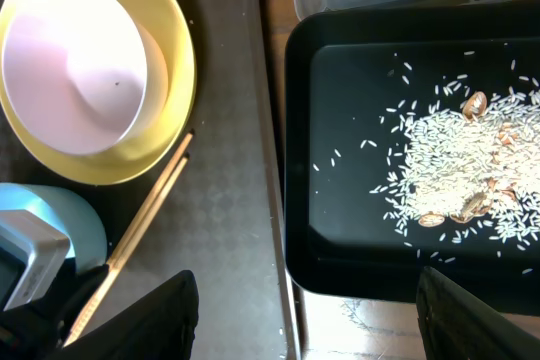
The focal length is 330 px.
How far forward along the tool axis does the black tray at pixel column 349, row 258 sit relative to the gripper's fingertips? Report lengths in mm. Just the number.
138
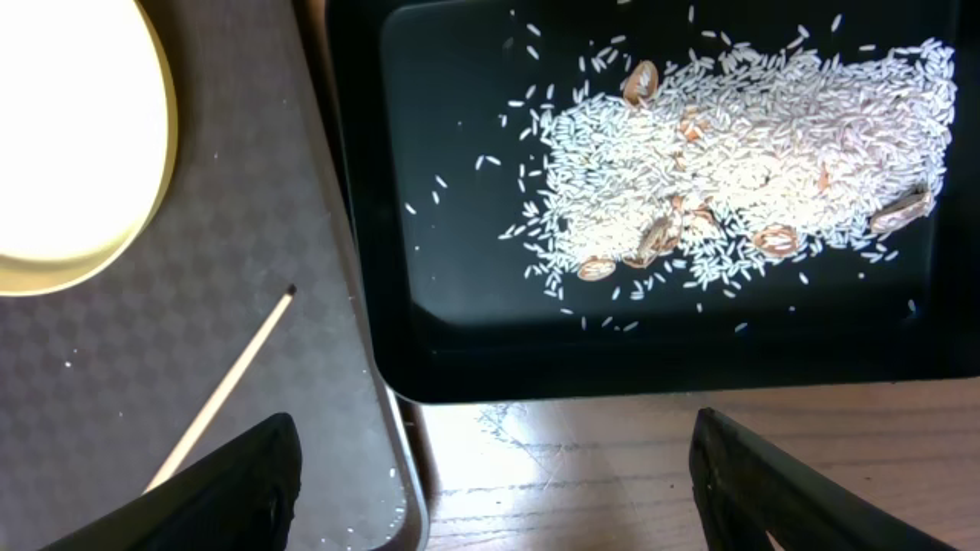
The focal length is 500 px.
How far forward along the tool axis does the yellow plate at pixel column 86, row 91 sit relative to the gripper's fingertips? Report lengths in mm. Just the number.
182
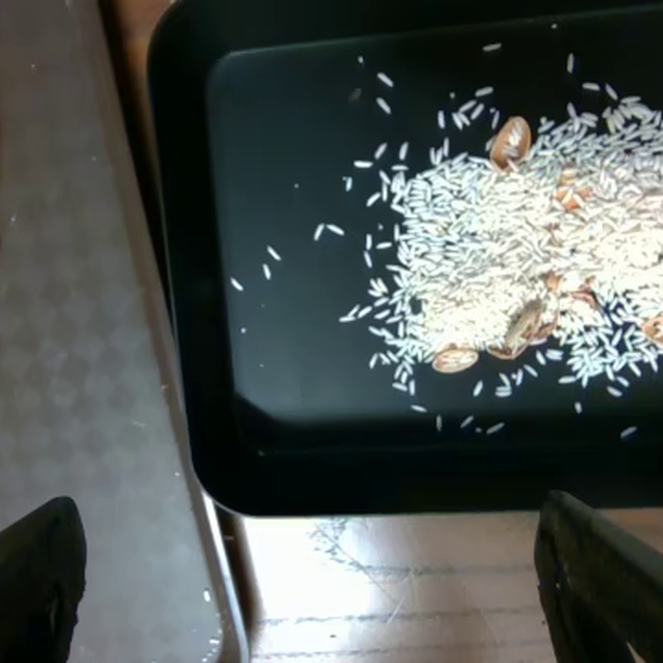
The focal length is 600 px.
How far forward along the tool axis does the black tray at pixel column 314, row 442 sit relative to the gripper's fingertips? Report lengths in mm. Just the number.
144
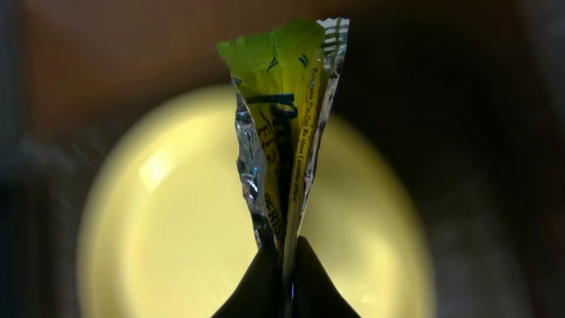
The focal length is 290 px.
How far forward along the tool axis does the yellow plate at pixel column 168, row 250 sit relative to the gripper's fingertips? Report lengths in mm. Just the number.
60
